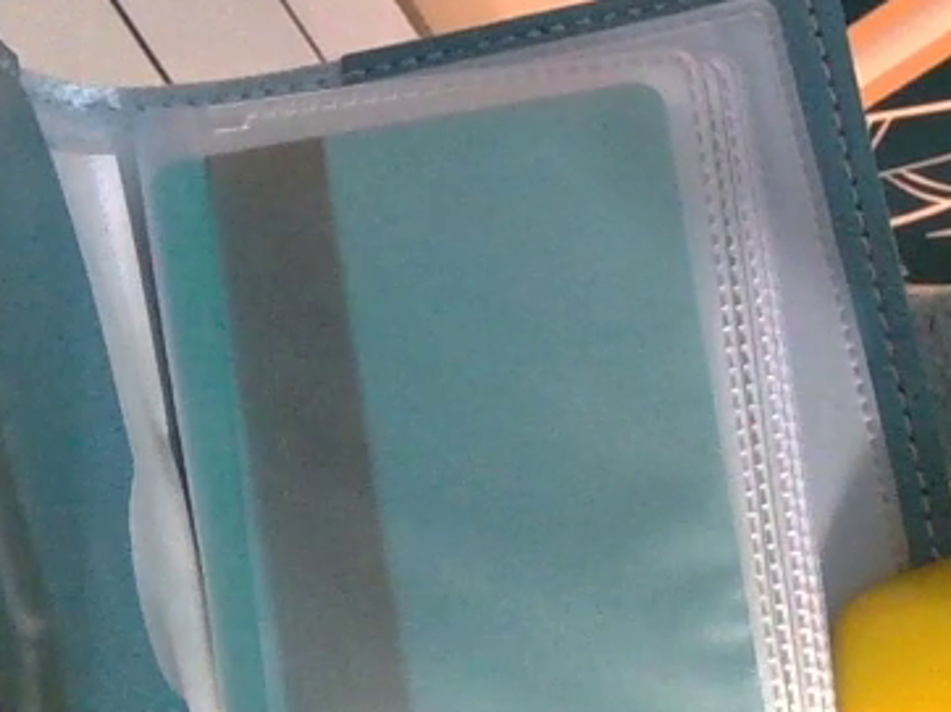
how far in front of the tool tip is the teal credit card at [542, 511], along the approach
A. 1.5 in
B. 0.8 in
B.
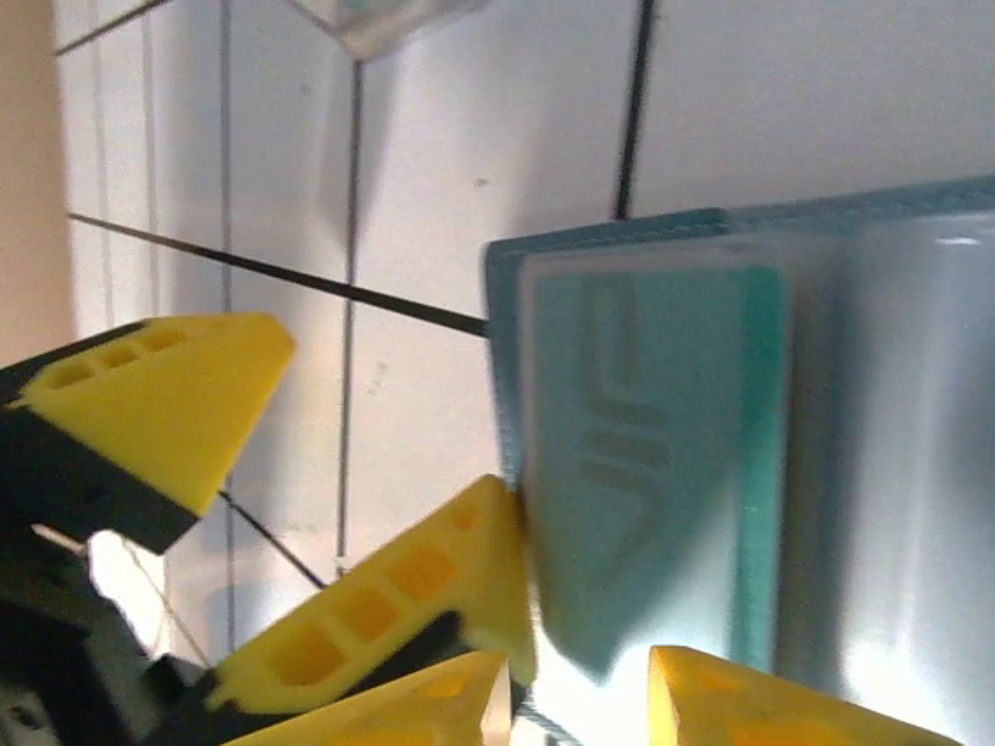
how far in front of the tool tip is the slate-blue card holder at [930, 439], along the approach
0.5 in
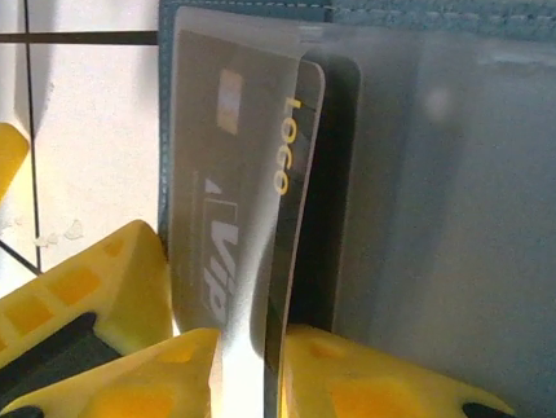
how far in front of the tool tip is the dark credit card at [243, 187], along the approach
0.6 in
